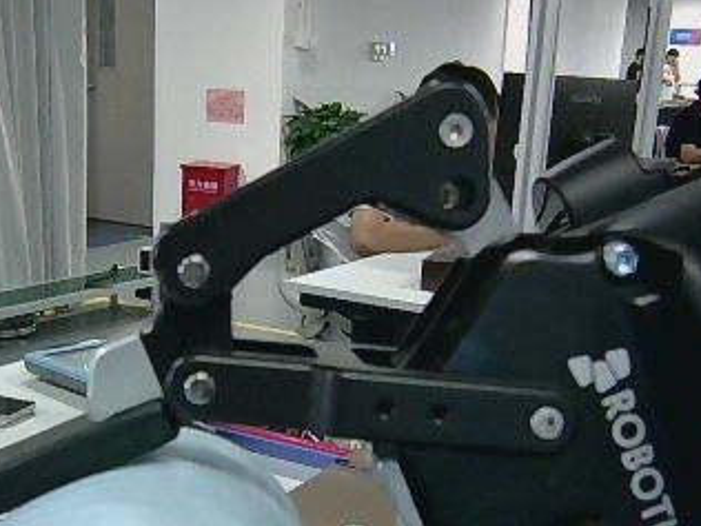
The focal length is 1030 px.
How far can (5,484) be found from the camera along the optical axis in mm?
167

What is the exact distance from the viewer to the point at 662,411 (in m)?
0.180

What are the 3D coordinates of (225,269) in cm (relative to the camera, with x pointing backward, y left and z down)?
(-17.0, 2.1, 0.1)

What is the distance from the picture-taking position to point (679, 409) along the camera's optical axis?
0.585ft

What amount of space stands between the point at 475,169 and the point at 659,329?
41 millimetres

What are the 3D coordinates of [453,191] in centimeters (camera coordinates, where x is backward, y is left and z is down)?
(-17.8, -1.7, -1.2)

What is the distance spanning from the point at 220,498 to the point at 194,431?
3.5 cm

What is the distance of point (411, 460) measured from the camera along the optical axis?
17.5cm

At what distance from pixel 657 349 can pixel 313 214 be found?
6.3cm

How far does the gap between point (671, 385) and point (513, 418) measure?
0.094ft

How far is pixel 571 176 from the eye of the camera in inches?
10.25

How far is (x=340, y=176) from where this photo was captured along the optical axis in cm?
17.2

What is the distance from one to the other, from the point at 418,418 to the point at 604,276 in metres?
0.040

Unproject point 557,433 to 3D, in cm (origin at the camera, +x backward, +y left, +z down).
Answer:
(-17.3, -3.5, 2.9)

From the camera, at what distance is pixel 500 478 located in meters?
0.177

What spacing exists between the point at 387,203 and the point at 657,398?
5.7cm

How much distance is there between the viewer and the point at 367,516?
90.7 cm

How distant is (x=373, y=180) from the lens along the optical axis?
17.3 cm
